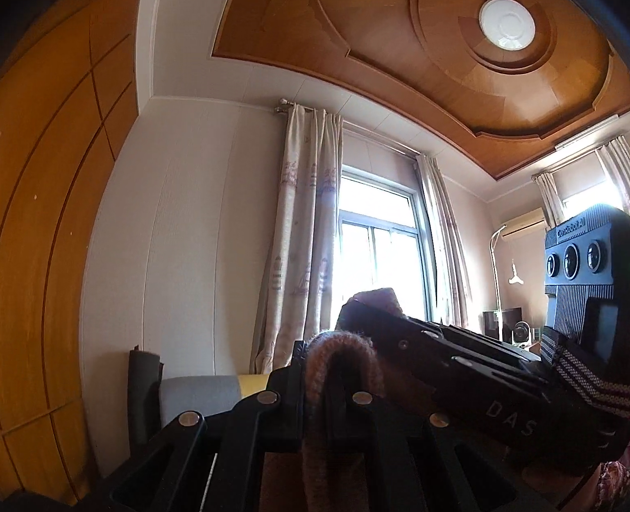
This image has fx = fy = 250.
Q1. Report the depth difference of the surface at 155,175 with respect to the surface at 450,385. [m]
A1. ~1.21 metres

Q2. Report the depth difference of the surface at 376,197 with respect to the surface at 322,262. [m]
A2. ~0.70 metres

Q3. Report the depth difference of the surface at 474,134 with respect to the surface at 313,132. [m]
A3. ~0.43 metres

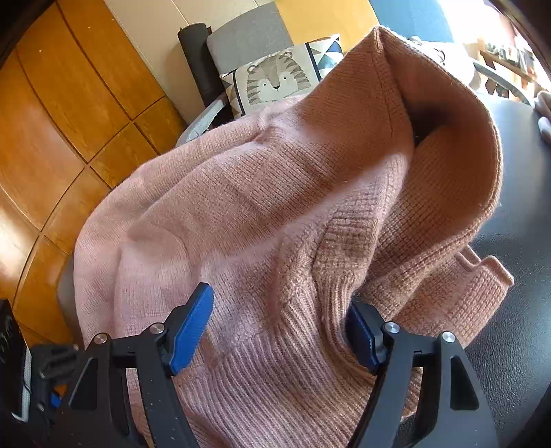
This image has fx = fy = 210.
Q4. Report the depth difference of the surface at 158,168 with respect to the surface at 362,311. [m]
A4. ~0.14 metres

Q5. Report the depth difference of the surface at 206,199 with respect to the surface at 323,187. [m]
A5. ~0.03 metres

